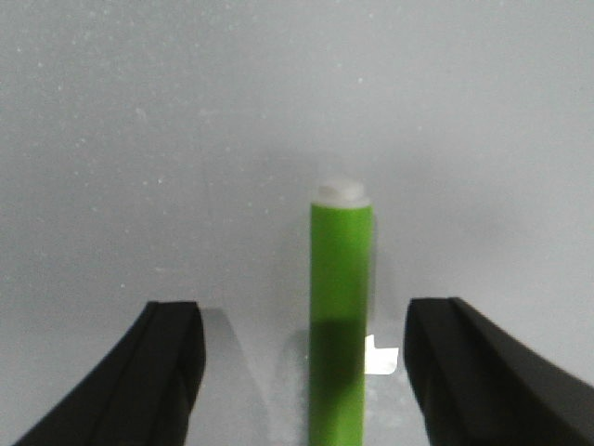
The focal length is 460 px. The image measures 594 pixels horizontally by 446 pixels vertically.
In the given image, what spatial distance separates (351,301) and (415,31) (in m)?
0.07

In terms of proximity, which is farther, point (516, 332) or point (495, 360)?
point (516, 332)

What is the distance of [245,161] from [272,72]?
0.078 ft

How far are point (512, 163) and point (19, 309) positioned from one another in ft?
0.46

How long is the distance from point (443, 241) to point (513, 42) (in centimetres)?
5.5

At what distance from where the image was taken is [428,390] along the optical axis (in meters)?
0.09

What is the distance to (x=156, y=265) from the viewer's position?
124 mm

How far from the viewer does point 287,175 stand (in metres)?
0.12

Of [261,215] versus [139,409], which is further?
[261,215]

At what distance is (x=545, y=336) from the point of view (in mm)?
133

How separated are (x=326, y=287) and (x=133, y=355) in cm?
5.0

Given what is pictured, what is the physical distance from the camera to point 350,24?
0.12m

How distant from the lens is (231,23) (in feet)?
0.38

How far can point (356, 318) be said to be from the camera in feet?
0.39

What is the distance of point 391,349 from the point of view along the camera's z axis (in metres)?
0.13

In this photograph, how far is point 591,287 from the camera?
132 mm

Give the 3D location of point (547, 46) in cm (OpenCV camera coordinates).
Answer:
(6.6, -4.3, 12.1)

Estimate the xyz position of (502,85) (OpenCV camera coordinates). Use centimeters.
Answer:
(5.5, -3.3, 12.2)

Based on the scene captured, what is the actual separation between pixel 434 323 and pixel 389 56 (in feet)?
0.22

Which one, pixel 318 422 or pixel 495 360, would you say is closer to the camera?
pixel 495 360

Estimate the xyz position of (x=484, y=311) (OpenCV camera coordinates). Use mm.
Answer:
(54, 28, 131)
